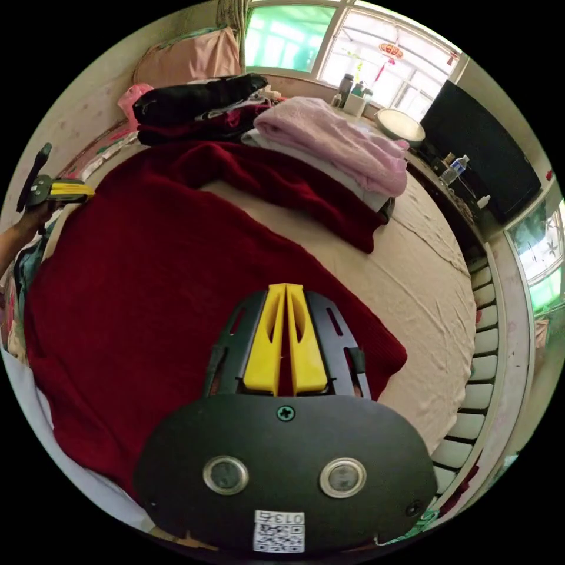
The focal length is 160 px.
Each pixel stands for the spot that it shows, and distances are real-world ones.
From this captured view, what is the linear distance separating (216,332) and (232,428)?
0.376ft

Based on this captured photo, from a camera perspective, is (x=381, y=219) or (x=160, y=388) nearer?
(x=160, y=388)

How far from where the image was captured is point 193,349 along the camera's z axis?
0.133 m

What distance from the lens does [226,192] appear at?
213 millimetres

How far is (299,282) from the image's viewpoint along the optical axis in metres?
0.176

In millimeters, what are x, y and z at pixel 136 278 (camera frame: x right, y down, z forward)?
(-166, -9, 140)

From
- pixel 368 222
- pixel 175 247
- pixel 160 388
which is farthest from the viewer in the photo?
pixel 368 222

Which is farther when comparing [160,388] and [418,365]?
[418,365]

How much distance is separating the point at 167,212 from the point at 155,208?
0.026 meters

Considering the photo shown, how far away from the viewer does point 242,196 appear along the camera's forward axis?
0.216 metres

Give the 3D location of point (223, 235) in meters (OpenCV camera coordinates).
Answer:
(-0.068, -0.058, 0.174)

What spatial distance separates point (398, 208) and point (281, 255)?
32.4cm

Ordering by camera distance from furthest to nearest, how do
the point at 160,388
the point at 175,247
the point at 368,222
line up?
the point at 368,222 > the point at 175,247 > the point at 160,388

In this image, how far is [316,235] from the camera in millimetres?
217

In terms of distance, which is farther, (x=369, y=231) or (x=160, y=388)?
(x=369, y=231)

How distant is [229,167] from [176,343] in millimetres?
223

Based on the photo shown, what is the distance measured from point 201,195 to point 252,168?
86mm

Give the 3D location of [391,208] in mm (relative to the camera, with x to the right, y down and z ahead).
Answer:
(202, -146, 248)

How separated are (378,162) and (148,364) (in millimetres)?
388

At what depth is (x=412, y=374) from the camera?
175 mm

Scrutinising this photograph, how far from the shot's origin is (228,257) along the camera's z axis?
170mm

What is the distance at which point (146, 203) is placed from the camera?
0.541 feet

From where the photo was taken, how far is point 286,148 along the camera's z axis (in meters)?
0.214
